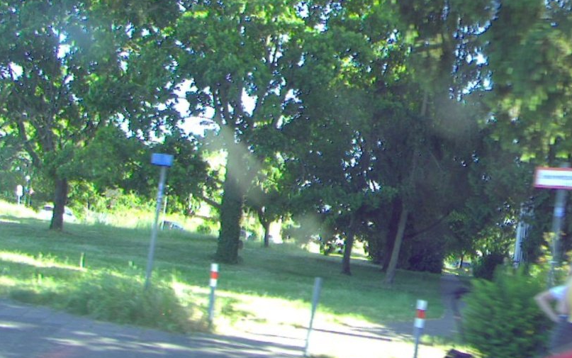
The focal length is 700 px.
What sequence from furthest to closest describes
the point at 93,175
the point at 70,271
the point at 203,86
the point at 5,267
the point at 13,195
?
the point at 13,195 → the point at 203,86 → the point at 93,175 → the point at 70,271 → the point at 5,267

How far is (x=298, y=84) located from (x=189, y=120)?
6590 millimetres

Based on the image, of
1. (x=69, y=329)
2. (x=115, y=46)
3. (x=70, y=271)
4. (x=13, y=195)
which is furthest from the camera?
(x=13, y=195)

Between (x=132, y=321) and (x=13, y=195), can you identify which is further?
(x=13, y=195)

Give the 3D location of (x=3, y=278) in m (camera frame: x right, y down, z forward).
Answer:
(-4.62, 1.61, 12.32)

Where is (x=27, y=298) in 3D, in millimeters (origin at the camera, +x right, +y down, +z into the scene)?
(-3731, 1707, 10821)

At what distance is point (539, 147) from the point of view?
38.7 ft

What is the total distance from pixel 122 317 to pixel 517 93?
5896 millimetres

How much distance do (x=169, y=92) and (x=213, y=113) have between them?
629 cm

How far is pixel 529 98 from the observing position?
26.0 ft

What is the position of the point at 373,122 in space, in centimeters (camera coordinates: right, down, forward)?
(395, -240, 3132)

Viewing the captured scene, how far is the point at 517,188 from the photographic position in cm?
2632

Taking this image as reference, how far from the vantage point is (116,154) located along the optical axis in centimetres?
2468

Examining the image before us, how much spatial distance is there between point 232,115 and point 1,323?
24.4 m

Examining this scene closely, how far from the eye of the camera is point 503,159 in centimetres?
2843

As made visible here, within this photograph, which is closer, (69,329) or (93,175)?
(69,329)

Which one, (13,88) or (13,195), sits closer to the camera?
(13,88)

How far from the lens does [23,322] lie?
9179 mm

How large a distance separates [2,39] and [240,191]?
38.6 ft

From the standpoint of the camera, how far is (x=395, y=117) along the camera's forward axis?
102ft

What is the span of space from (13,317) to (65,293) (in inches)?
68.4

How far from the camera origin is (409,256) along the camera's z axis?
5443cm

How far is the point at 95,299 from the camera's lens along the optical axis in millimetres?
10120
